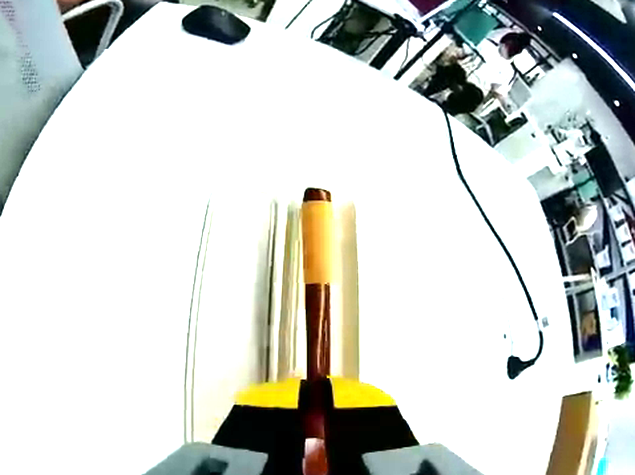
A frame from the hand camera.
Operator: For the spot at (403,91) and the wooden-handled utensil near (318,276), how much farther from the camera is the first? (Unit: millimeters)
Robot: The distance from the camera to the spot at (403,91) exceeds that to the wooden-handled utensil near (318,276) by 345 mm.
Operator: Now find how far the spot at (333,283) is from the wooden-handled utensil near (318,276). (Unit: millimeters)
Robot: Straight-line distance, the wooden-handled utensil near (318,276) to the spot at (333,283): 82 mm.
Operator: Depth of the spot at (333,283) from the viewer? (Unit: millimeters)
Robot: Relative to the camera, the spot at (333,283) sits at a depth of 214 mm.
